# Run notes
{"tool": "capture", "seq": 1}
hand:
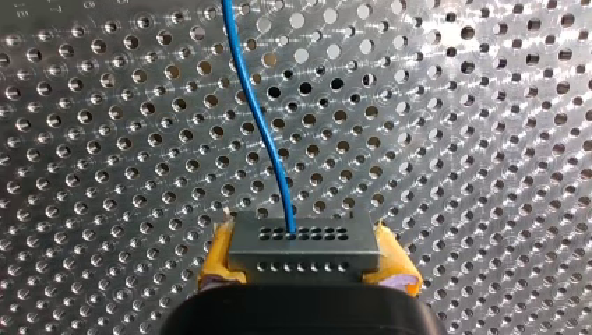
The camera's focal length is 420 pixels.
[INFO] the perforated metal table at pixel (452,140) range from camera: 10.8 inches.
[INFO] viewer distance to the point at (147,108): 10.6 inches.
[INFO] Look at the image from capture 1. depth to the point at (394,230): 11.6 inches.
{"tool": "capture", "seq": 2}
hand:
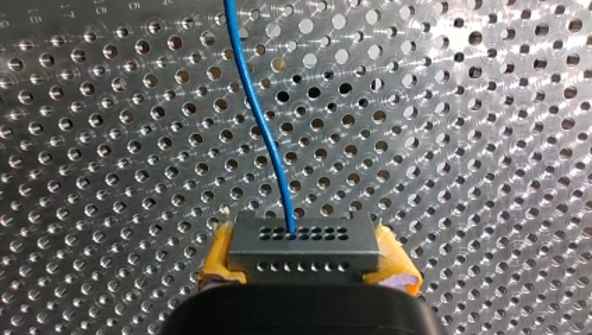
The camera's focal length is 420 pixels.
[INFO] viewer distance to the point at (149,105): 10.5 inches.
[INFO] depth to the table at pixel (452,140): 10.8 inches.
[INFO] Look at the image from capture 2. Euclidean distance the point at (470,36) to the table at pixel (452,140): 2.5 inches.
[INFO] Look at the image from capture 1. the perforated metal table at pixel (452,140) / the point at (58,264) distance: 11.2 inches.
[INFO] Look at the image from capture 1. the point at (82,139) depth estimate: 10.7 inches.
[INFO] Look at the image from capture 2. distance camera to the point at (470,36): 10.1 inches.
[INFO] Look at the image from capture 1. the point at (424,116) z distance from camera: 10.6 inches.
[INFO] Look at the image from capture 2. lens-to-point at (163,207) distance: 11.4 inches.
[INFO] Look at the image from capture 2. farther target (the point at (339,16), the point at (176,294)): The point at (176,294).
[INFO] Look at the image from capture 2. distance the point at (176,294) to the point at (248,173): 4.3 inches.
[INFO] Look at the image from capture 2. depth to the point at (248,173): 11.1 inches.
